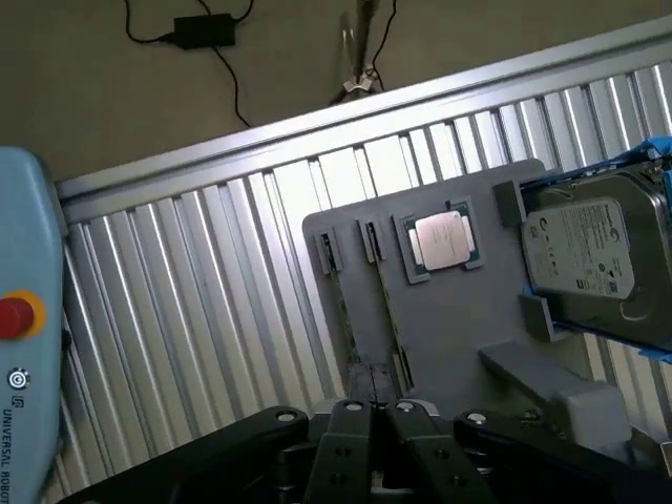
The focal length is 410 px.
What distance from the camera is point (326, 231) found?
31.9cm

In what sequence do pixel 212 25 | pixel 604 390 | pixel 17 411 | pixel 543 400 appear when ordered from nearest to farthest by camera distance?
pixel 604 390 < pixel 543 400 < pixel 17 411 < pixel 212 25

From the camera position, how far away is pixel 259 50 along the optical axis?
1.186m

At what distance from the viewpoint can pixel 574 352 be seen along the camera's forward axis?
0.345 meters

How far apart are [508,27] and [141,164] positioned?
1.233 m

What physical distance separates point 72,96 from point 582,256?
139.6 centimetres

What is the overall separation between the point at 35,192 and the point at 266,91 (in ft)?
3.224

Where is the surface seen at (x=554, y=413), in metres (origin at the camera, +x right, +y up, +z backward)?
(0.121, -0.086, -0.225)

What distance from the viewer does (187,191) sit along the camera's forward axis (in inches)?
13.77

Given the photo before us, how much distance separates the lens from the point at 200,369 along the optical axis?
1.150 ft

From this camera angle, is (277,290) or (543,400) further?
(277,290)

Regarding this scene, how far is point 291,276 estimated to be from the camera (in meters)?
0.351

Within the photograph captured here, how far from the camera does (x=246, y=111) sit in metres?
1.187

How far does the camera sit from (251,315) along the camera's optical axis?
0.350 m

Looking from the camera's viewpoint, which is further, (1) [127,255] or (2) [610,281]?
(1) [127,255]

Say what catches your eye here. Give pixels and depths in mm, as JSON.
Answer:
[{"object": "grey holder", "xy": [450, 337], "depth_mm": 342}, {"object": "ram", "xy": [391, 311], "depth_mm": 336}, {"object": "hard drive", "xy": [600, 257], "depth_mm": 244}, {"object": "slatted table", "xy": [210, 315], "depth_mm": 352}, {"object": "processor", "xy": [442, 239], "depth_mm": 328}]

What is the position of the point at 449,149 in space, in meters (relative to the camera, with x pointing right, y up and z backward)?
(0.097, 0.091, -0.349)

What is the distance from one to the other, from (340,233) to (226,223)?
0.097m
